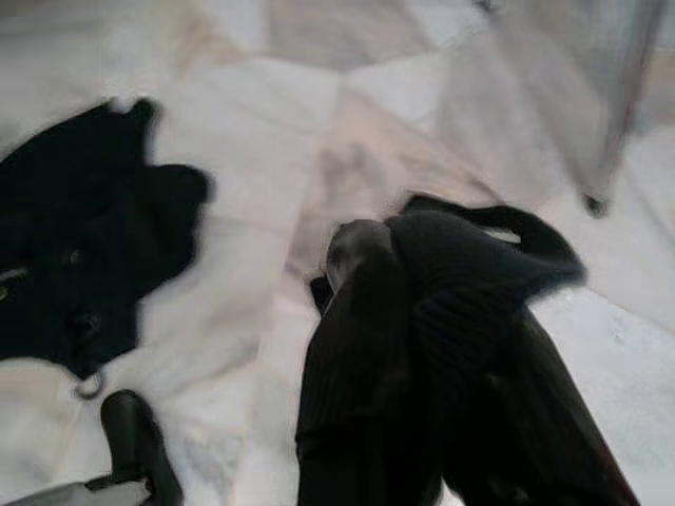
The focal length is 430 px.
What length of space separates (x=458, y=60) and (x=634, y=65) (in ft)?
1.048

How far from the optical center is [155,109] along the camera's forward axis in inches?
30.96

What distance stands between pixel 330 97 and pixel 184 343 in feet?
1.592

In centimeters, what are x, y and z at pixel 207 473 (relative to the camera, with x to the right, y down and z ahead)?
(-18.9, 32.4, 61.0)

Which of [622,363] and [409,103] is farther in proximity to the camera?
[409,103]

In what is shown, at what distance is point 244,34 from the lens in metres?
0.823

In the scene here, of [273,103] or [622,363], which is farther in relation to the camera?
[273,103]

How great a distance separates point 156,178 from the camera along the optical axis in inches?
27.86

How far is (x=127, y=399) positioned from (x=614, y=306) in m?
0.738

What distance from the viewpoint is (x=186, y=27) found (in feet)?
2.736

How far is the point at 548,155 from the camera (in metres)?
0.709

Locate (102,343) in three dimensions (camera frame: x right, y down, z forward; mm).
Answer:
(-363, 147, 653)

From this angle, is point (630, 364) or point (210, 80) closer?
point (630, 364)

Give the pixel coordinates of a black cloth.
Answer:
(475, 274)

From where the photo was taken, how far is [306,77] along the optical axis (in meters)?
0.787

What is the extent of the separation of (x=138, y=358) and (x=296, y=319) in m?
0.250

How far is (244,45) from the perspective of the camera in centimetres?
81.7

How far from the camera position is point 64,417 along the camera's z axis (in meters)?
0.638
